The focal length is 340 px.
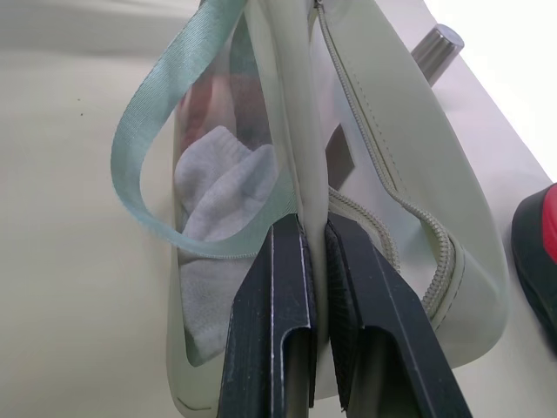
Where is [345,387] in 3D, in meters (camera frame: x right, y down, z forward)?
(0.014, 0.035, 0.067)

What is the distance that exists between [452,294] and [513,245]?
1.092 feet

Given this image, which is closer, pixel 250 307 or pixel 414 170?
pixel 250 307

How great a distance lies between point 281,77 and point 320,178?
0.031 m

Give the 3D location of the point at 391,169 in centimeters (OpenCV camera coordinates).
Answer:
(3.9, -1.3, 11.5)

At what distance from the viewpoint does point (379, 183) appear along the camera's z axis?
0.116m

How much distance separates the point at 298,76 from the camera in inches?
3.69

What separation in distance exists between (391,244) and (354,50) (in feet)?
0.297

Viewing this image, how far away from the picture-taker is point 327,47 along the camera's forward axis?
141 millimetres

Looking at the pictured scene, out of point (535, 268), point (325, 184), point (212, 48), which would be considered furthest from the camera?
point (535, 268)

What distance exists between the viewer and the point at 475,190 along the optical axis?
0.376ft

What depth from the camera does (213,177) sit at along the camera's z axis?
0.203 meters

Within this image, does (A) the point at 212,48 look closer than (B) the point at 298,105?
No

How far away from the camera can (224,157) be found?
0.675ft

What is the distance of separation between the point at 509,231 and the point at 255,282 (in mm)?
415

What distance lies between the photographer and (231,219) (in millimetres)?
189

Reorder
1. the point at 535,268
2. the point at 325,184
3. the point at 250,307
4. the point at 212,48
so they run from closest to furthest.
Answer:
the point at 250,307 < the point at 325,184 < the point at 212,48 < the point at 535,268

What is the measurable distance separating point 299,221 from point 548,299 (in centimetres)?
34.0

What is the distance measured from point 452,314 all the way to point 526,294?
1.103 ft

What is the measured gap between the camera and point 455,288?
0.280ft

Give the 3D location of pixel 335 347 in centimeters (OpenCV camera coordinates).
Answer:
(1.2, 2.8, 6.9)

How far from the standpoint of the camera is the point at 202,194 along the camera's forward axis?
7.92 inches

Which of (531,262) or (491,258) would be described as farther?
(531,262)
